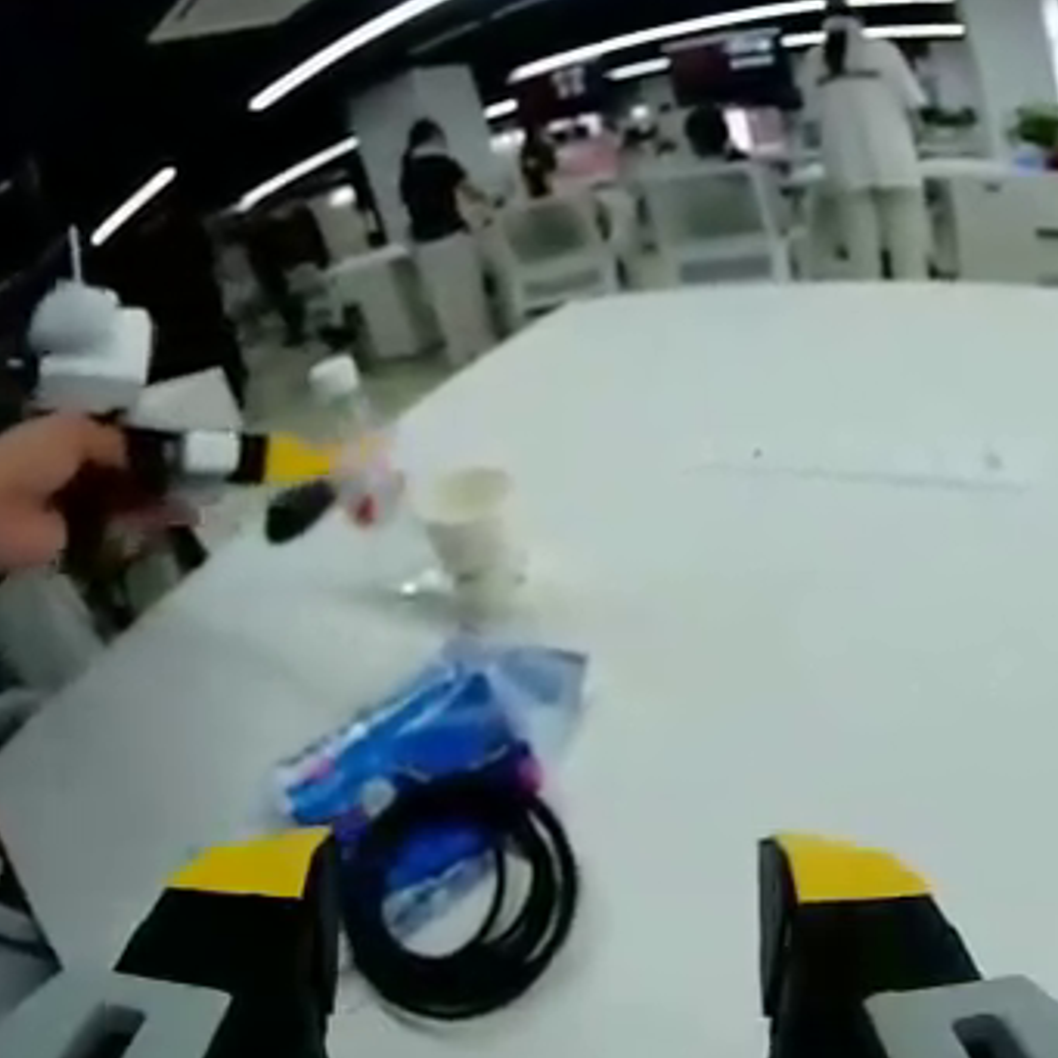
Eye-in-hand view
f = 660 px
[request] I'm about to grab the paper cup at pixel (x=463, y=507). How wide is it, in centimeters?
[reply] The paper cup at pixel (x=463, y=507): about 5.0 cm.
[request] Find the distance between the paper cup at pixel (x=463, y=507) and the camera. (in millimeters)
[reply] 414 mm, roughly.
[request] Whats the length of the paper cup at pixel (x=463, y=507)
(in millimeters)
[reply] About 97 mm, I think.
